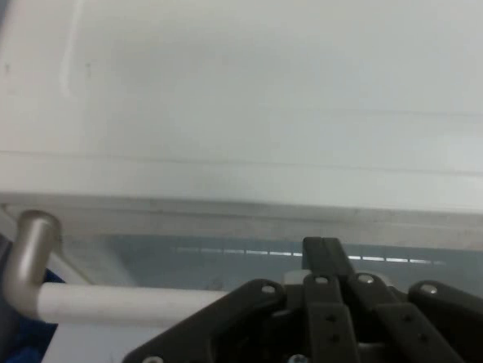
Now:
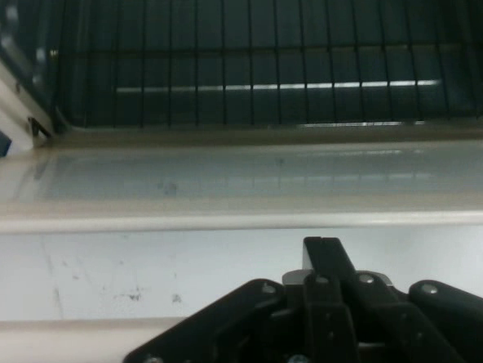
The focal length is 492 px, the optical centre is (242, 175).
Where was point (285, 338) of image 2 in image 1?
moved
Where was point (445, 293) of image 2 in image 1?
on the gripper
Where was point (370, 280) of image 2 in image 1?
on the gripper
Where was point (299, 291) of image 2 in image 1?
on the gripper
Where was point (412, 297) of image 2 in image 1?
on the gripper
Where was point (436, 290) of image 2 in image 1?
on the gripper
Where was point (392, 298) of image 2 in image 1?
on the gripper
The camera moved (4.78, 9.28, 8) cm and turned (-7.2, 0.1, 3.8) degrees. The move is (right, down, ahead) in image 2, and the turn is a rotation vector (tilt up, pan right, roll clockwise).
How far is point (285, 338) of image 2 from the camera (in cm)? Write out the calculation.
In image 1: it moved, so can't triangulate
Estimated depth ≈ 13.0 cm
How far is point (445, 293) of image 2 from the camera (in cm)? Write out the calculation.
In image 1: it moves with the camera, so can't triangulate
Estimated depth ≈ 13.2 cm
